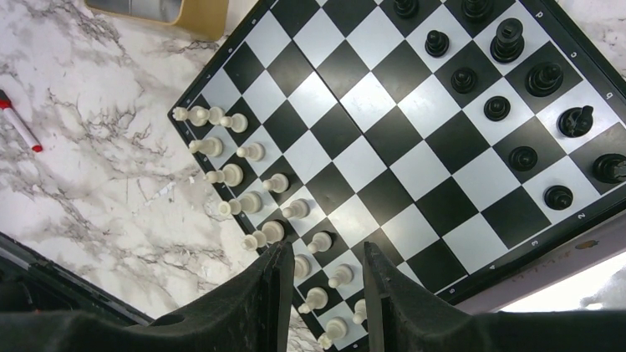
Would lining up on the board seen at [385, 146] mean heading right? Yes.
Estimate how much forward motion is left before the fingertips come level with the board. Tell me briefly. Roughly 12.2 centimeters ahead of the tips.
